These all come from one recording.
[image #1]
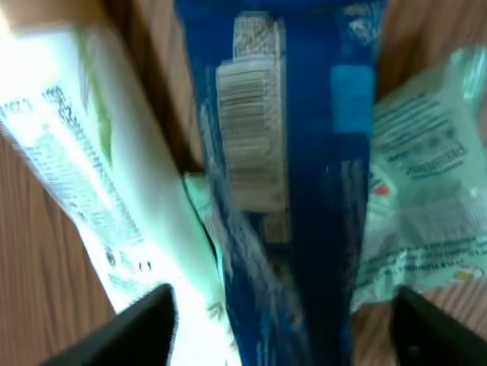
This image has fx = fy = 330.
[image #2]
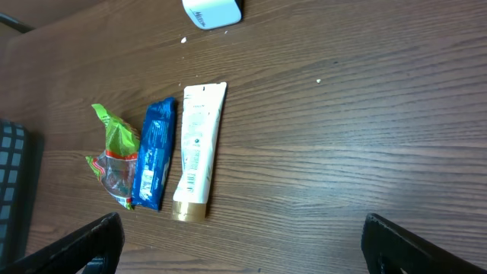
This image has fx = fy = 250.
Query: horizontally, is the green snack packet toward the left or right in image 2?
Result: left
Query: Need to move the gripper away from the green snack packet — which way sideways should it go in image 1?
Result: left
